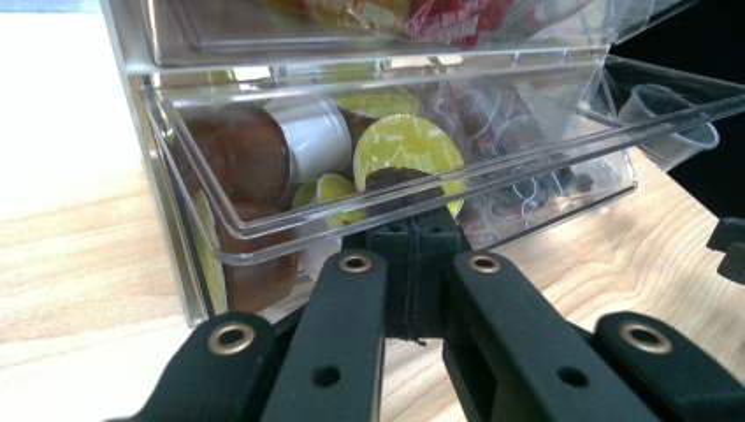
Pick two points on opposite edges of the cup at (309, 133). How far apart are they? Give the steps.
Real span ~ 2.7 cm
Opposite edges: (286, 142), (343, 122)
Span in the image = sqrt((343 - 286)**2 + (142 - 122)**2) = 60 px
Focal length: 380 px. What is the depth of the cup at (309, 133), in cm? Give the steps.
Depth = focal length * real span / span in the image = 380 * 2.7 / 60 = 17.1 cm
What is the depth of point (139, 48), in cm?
11.1
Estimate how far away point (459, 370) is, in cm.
7.6
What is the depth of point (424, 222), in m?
0.09
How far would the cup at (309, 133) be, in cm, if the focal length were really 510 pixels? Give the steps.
Depth = focal length * real span / span in the image = 510 * 2.7 / 60 = 22.9 cm
